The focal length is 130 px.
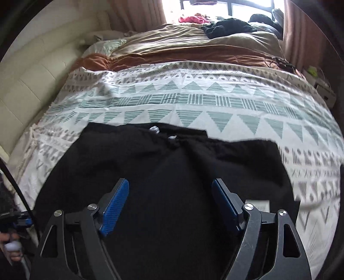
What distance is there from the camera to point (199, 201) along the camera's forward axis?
21.2cm

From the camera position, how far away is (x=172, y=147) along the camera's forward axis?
0.295m

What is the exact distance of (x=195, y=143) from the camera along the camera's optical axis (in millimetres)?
287

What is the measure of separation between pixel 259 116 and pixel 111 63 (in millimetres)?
990

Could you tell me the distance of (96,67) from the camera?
0.733m

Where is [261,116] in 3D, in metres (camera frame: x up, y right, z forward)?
(0.091, 0.290, 0.348)

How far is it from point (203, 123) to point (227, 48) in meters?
0.612

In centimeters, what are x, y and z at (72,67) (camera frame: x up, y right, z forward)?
(69.3, -87.5, 81.0)

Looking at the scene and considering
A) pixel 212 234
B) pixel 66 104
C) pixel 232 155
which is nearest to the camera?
pixel 212 234

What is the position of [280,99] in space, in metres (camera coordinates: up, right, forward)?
(0.185, 0.445, 0.382)

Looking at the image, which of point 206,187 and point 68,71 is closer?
point 206,187

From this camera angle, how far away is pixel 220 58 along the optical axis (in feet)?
1.988

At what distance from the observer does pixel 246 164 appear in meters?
0.237

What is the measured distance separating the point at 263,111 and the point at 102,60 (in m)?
1.039

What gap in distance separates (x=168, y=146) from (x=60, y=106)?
0.873m

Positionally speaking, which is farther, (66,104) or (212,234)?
(66,104)

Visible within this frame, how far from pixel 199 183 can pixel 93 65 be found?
3.370ft

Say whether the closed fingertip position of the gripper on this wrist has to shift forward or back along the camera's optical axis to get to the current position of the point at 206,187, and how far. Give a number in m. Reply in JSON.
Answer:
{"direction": "forward", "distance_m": 0.095}

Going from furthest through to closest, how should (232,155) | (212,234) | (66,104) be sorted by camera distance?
(66,104) → (232,155) → (212,234)

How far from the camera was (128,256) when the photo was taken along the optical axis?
158mm

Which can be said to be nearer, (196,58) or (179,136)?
(179,136)

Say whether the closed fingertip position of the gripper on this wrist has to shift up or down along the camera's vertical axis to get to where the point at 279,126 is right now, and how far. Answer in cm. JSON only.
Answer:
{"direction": "up", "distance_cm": 9.4}

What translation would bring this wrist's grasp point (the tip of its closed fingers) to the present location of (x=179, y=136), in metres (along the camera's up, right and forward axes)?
(0.056, 0.021, 0.184)

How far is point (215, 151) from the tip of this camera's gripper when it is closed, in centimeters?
16.7

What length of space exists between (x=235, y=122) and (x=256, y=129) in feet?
0.217

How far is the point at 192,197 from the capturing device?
0.218m

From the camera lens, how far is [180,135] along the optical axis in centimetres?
31.7
